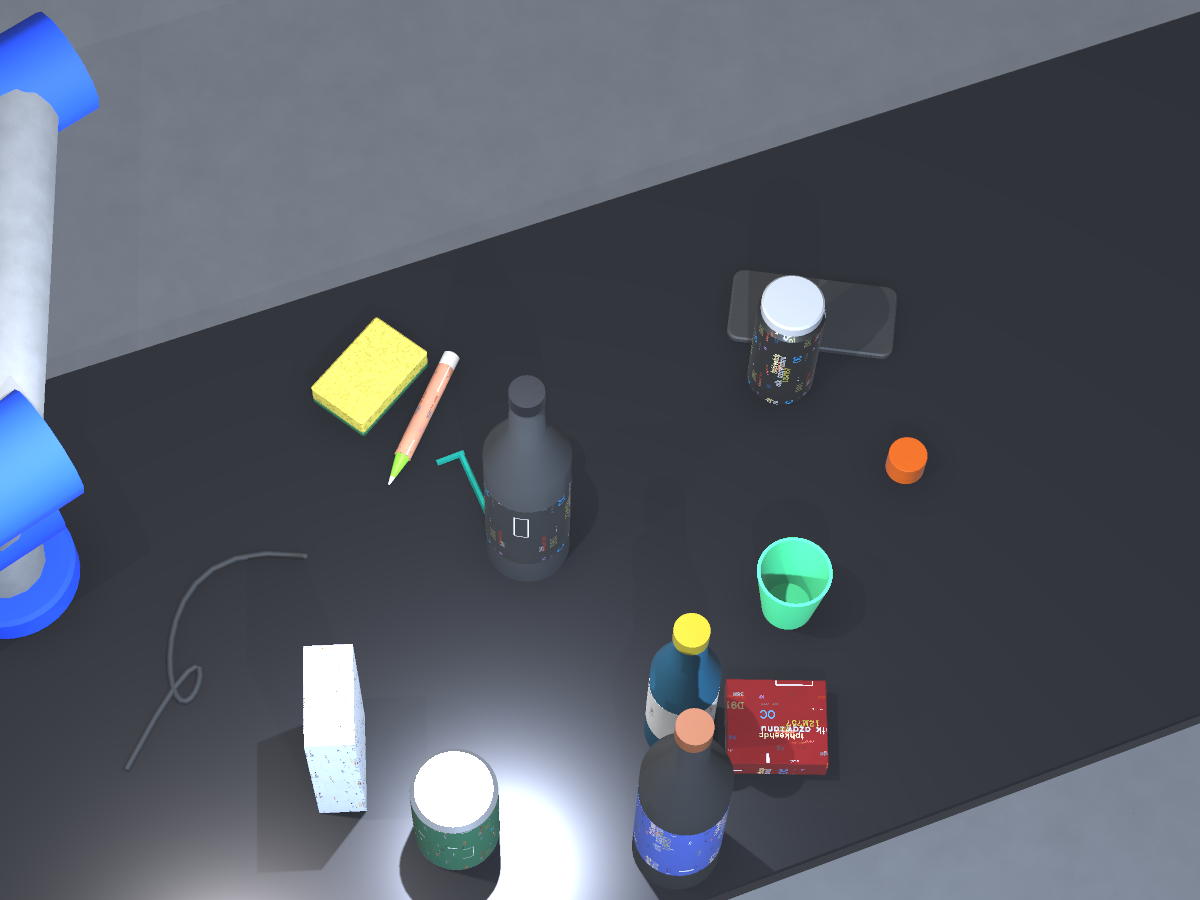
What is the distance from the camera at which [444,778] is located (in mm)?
2160

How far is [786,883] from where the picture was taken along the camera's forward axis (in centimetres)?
293.3

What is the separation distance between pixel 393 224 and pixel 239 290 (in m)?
0.213

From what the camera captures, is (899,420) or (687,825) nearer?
(687,825)

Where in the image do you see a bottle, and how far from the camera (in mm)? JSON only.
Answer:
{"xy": [682, 677], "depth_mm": 2139}

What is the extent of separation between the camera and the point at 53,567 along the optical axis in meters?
2.317

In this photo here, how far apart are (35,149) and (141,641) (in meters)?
0.461

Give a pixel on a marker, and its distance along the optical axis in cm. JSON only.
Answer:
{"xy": [424, 412], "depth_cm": 241.5}

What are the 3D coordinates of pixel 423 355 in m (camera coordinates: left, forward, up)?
(0.165, 2.429, 0.088)

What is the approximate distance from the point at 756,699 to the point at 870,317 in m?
0.414

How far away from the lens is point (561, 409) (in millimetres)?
2437

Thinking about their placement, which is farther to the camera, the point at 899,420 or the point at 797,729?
the point at 899,420

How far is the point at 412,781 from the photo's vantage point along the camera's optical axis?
85.05 inches

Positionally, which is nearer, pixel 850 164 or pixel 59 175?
pixel 850 164

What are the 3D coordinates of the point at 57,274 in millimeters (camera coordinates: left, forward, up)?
(680, 3259, 220)

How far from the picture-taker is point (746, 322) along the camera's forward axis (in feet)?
8.115

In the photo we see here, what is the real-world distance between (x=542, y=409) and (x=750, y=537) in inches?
13.51

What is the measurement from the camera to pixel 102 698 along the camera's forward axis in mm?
2301

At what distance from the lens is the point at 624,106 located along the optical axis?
11.118 feet
